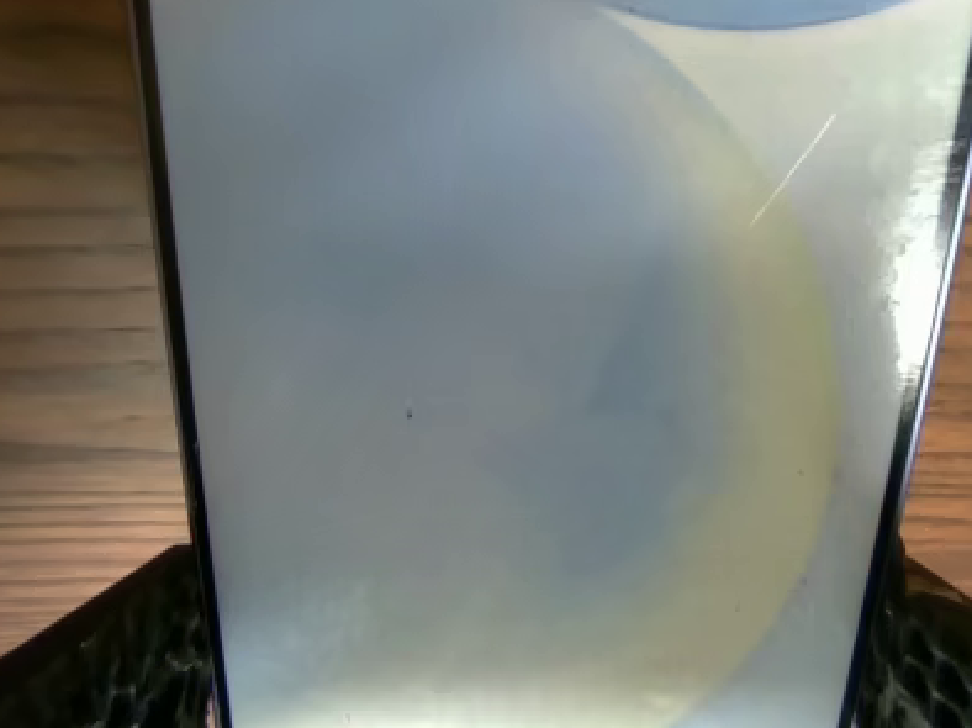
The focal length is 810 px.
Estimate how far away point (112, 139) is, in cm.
9.4
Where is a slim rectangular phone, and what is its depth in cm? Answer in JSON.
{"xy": [568, 97], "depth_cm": 6.7}
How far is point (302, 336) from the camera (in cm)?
7.2
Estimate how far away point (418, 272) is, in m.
0.071
